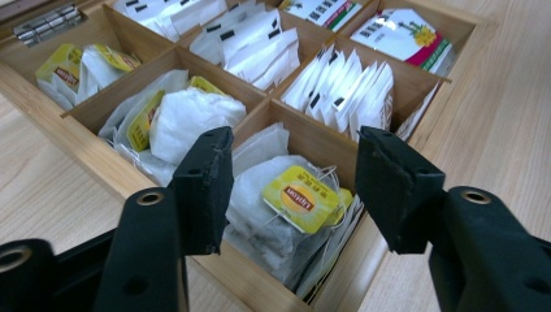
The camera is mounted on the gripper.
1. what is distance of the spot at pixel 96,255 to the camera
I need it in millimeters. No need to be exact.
58mm.
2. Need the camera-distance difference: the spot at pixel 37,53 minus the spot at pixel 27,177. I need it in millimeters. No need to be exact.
-28mm.
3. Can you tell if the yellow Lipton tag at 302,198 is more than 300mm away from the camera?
No.
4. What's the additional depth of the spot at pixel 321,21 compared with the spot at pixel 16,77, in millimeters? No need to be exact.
51mm.
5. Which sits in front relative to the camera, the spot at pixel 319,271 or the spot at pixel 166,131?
The spot at pixel 319,271.
